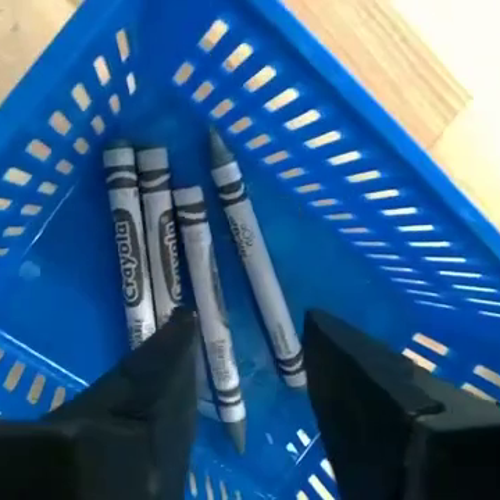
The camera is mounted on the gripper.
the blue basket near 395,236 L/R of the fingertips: Right
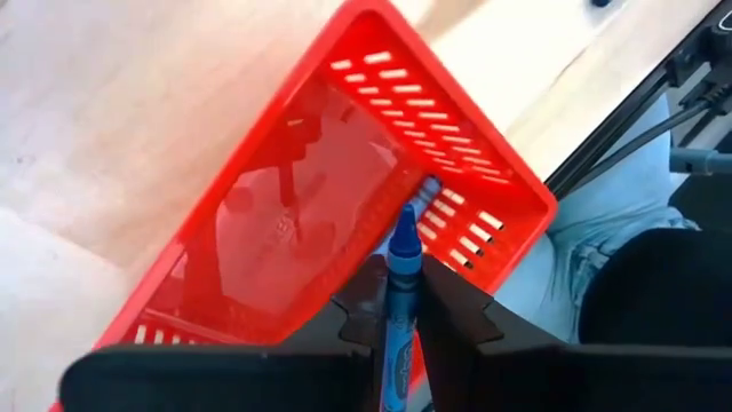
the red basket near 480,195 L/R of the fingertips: Right
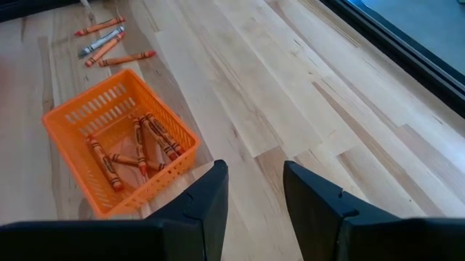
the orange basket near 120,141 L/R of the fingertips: Left
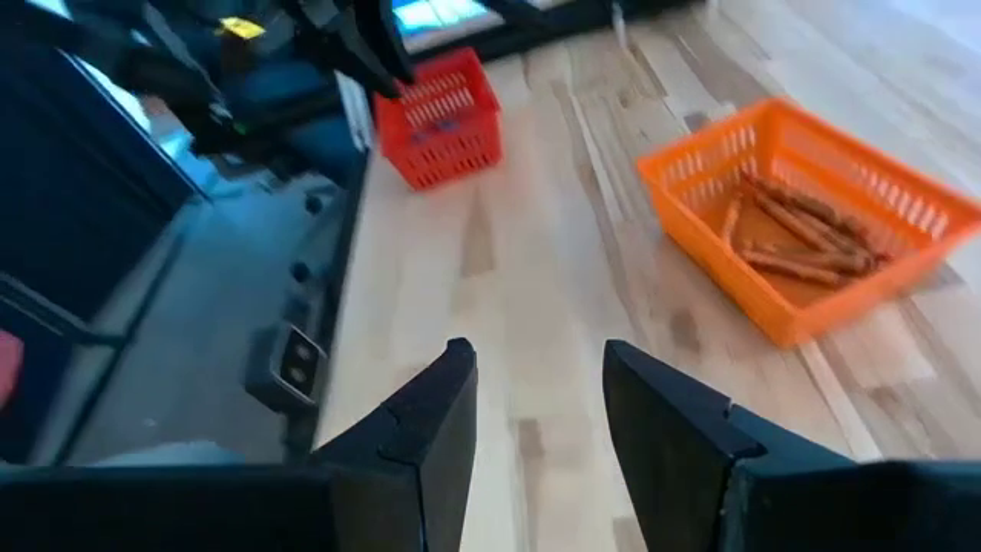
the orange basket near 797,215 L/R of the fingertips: Right
